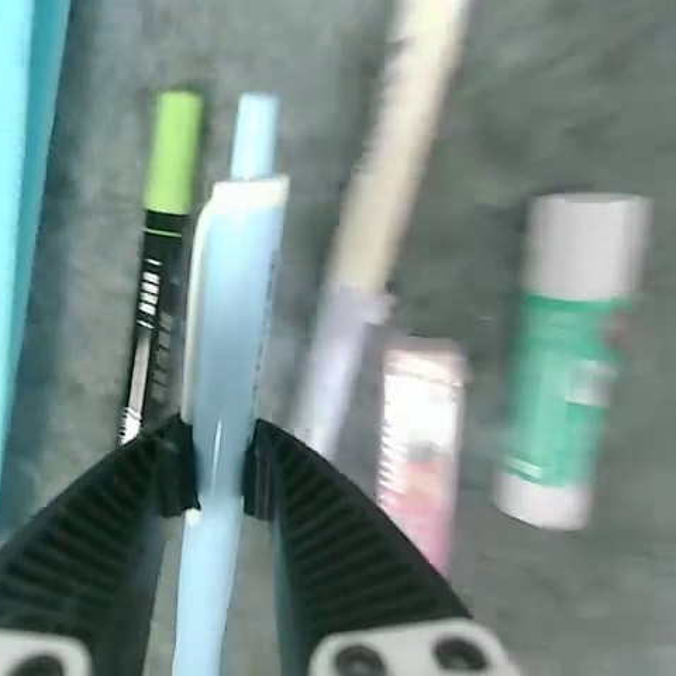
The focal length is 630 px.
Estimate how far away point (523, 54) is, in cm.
14.0
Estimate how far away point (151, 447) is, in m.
0.120
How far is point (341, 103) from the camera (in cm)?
14.5
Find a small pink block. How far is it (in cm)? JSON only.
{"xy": [421, 424], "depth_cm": 15.4}
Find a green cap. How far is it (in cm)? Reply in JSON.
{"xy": [168, 185], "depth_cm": 14.4}
